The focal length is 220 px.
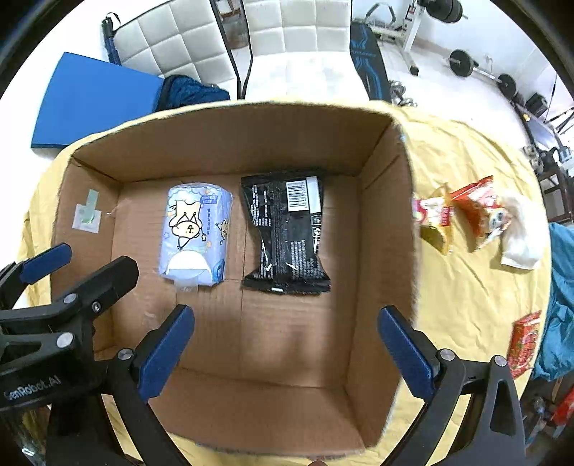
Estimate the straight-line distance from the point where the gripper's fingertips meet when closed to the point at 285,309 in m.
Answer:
0.099

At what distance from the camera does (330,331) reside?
8.50 inches

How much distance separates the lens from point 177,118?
0.458ft

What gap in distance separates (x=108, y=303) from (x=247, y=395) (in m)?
0.175

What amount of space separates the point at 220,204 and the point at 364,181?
143 mm

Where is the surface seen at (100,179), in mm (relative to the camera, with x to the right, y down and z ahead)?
(-243, -85, 204)

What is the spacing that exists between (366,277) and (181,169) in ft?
0.747

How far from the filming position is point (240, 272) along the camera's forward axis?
230 millimetres

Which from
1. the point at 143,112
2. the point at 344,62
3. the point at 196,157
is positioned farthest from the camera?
the point at 344,62

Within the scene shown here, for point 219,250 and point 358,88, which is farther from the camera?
point 358,88

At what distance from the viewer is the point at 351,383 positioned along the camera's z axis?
193 mm

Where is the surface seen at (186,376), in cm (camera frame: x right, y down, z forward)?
(-11.6, 15.5, 20.4)

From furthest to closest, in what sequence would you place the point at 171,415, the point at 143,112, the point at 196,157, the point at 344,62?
the point at 344,62, the point at 143,112, the point at 196,157, the point at 171,415

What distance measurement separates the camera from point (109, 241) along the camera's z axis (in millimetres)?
236

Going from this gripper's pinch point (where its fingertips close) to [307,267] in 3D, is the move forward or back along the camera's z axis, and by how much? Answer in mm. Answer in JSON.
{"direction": "forward", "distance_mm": 70}

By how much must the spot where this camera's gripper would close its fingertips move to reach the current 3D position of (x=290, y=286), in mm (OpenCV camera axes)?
(3, 3, 75)

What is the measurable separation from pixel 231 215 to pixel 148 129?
12.7 cm

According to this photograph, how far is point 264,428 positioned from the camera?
140 mm

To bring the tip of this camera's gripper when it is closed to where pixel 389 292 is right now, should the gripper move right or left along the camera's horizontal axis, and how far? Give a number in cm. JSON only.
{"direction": "right", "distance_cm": 7.5}

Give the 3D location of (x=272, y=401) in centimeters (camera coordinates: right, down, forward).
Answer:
(-1.3, 16.0, 18.1)

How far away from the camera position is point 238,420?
0.147 metres

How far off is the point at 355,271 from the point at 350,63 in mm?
857

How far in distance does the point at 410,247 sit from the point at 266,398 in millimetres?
196

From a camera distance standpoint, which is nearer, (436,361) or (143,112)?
(436,361)

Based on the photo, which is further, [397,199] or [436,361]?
[397,199]

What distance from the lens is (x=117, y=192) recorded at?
0.791 ft
